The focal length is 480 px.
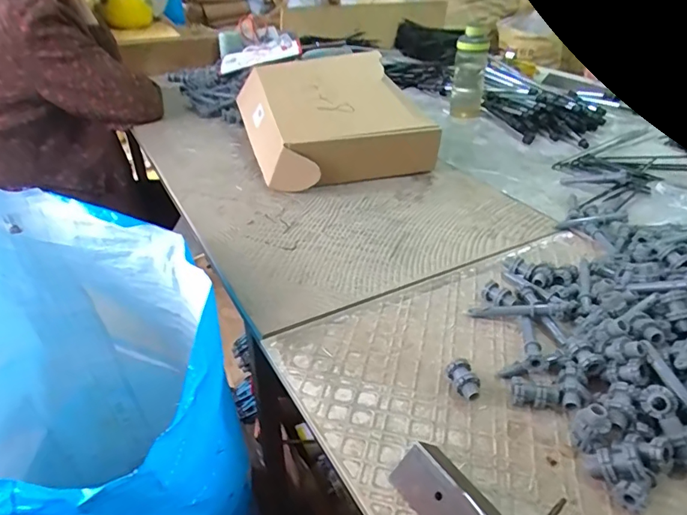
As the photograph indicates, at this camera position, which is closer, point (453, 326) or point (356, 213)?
point (453, 326)

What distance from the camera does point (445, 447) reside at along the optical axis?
38.5cm

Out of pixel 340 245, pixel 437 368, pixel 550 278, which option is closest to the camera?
pixel 437 368

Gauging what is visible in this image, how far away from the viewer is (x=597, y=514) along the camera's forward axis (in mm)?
341

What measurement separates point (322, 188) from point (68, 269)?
400 millimetres

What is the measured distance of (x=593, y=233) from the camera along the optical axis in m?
0.65

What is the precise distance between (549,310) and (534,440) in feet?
0.51

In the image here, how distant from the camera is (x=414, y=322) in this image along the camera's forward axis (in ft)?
1.70

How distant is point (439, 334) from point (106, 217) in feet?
1.43

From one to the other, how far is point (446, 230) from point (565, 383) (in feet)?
0.99

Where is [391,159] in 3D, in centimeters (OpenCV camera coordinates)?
(8.1, -16.4, 79.5)

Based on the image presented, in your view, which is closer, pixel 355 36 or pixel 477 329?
pixel 477 329

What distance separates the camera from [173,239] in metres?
0.58

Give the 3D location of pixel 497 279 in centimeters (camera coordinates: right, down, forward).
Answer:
(18.9, 2.7, 58.5)

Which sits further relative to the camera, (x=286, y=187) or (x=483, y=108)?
(x=483, y=108)

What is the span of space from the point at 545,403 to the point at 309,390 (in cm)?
20.8

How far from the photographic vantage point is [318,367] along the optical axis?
46.0 centimetres

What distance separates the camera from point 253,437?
1.15 meters

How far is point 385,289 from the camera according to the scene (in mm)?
561

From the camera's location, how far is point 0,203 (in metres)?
0.62

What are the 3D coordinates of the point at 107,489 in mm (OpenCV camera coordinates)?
(-164, 161, 331)

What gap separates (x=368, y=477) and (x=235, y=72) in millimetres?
1143

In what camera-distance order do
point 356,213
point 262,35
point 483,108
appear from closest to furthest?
point 356,213 < point 483,108 < point 262,35
